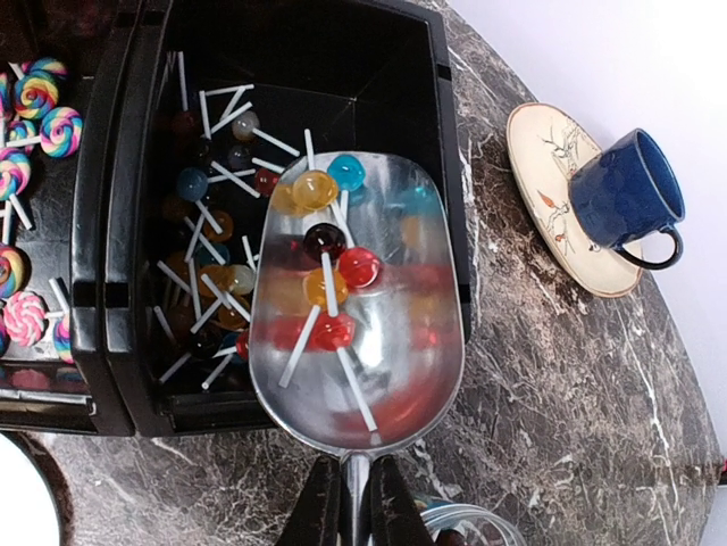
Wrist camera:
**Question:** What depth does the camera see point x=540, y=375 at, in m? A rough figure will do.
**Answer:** Estimated at 0.25 metres.

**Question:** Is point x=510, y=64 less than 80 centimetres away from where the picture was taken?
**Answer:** Yes.

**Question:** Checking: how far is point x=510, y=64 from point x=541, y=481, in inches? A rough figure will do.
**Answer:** My estimate is 18 inches.

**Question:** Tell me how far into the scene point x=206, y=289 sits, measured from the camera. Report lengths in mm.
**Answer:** That's 153 millimetres.

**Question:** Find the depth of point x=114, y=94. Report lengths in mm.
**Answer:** Depth: 93 millimetres.

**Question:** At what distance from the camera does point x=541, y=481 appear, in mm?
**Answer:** Roughly 224 millimetres.

